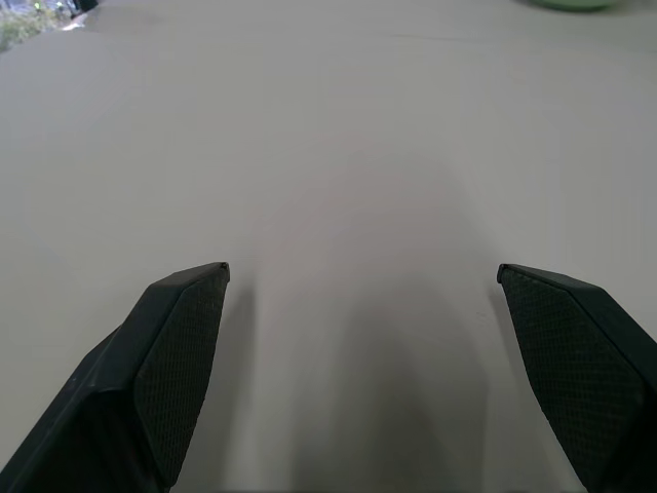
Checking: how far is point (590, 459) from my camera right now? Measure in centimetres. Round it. 7
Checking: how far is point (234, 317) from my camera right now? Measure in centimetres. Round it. 12
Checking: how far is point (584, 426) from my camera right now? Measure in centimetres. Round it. 7
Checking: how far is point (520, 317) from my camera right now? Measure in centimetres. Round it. 9
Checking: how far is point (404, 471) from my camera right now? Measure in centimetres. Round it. 9
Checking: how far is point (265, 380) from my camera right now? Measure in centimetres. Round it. 10
